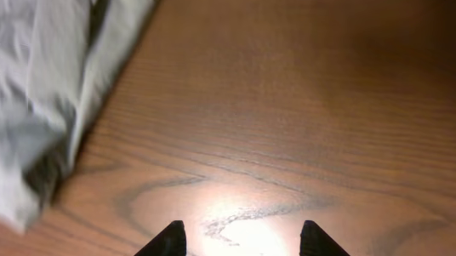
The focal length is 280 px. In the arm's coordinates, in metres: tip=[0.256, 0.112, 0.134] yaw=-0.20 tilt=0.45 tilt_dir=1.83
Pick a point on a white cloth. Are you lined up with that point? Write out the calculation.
White cloth: at (55, 35)
Spot straight below the gripper: (279, 177)
Error right in the picture ~ -0.221 m
Error up in the picture ~ 0.135 m
Picture right, in the arm's axes = (cos(yaw), sin(yaw)) = (cos(-0.20), sin(-0.20)) = (0.980, -0.199)
Picture up, in the arm's axes = (-sin(yaw), cos(yaw)) = (0.199, 0.980)
Move = error right * picture right + error up * picture up = -0.221 * (0.980, -0.199) + 0.135 * (0.199, 0.980) = (-0.190, 0.176) m
New position = tip + move = (0.256, 0.112) + (-0.190, 0.176) = (0.066, 0.288) m
Length of the move = sqrt((-0.190)**2 + 0.176**2) = 0.259 m
Lined up (within 0.02 m)? 0.259 >= 0.02, so no
